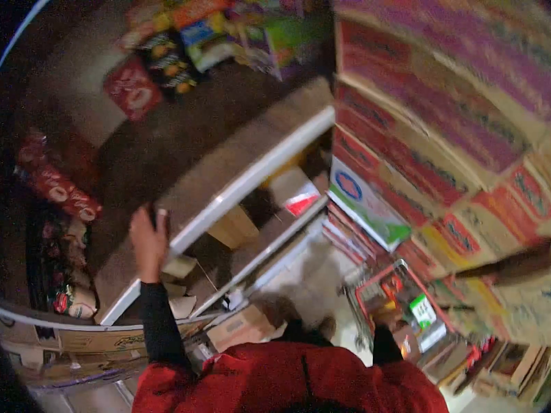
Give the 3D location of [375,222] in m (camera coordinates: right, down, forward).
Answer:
(0.319, 0.054, 0.621)

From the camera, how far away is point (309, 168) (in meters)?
0.845

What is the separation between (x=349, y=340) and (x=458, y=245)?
99.8 centimetres

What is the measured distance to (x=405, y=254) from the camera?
0.640m

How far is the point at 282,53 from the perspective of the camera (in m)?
0.415

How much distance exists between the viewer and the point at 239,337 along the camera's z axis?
38.08 inches

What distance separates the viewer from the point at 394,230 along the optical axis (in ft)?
1.823

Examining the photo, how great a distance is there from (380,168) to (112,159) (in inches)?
27.65

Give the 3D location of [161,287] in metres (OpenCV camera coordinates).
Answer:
(-0.210, 0.146, 0.324)

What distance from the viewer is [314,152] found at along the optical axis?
2.737 feet

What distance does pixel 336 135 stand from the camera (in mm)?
480

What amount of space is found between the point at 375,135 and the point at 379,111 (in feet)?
0.229

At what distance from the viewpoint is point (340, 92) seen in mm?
362

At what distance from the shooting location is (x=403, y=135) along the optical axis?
28.9 centimetres

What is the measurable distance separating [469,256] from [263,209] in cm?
73.4

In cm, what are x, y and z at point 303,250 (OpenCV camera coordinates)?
(16.9, 27.2, 129.6)

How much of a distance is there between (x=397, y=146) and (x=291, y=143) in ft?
0.677

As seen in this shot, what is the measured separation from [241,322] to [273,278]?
14.12 inches
